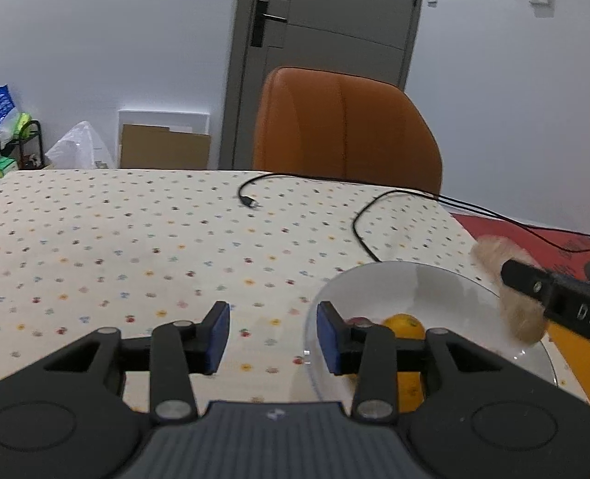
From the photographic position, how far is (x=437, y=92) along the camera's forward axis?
4.446ft

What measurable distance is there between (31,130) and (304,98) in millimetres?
1588

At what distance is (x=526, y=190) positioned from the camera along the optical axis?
887 millimetres

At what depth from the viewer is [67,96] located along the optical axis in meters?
1.35

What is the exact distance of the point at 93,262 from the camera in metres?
0.28

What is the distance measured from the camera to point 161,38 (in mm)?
1321

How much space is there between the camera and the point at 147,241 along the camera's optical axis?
12.90 inches

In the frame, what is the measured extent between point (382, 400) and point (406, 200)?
1.629ft

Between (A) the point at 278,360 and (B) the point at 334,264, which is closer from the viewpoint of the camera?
(A) the point at 278,360

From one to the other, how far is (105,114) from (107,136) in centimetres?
12.2

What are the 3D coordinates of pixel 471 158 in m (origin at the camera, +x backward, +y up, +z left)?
(-1.160, 0.300, -0.672)

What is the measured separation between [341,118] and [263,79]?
101.4 centimetres

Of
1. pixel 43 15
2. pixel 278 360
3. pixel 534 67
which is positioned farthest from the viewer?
pixel 43 15

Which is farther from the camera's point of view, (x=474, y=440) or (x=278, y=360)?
(x=278, y=360)

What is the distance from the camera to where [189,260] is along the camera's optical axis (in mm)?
315

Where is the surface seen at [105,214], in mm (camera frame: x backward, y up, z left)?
(-352, 27, 218)

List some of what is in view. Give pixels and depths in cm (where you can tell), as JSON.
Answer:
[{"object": "dark fruit", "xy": [355, 321]}, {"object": "dotted tablecloth", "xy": [117, 252], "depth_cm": 30.3}, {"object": "orange chair", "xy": [343, 132], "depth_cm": 69.2}, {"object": "white plate", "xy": [394, 271], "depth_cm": 29.5}]

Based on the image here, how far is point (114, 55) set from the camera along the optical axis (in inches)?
51.65
